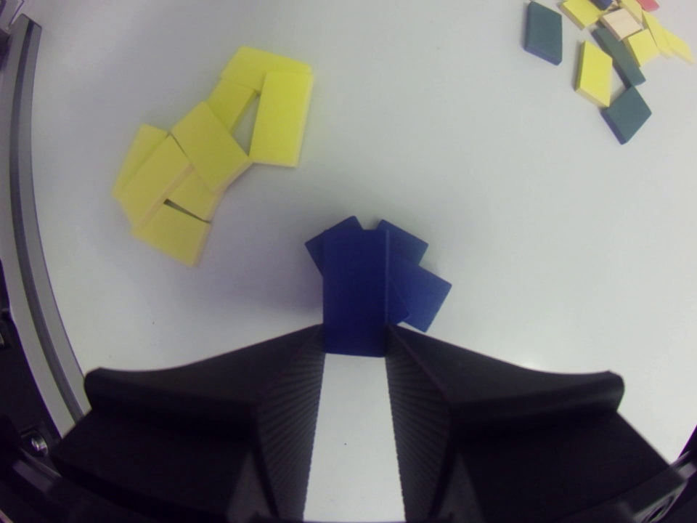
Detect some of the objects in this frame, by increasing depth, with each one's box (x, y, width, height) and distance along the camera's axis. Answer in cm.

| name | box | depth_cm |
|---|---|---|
| yellow block | [171, 102, 81, 91] | 12.9 |
| yellow block | [118, 137, 74, 92] | 13.0 |
| yellow block | [575, 41, 37, 67] | 13.0 |
| yellow block | [250, 72, 64, 95] | 13.1 |
| dark green block | [523, 1, 40, 64] | 13.3 |
| yellow block | [168, 172, 55, 50] | 13.3 |
| yellow block | [134, 205, 77, 62] | 13.3 |
| yellow block | [207, 80, 49, 53] | 13.6 |
| yellow block | [112, 124, 56, 74] | 13.7 |
| yellow block | [221, 46, 90, 46] | 13.7 |

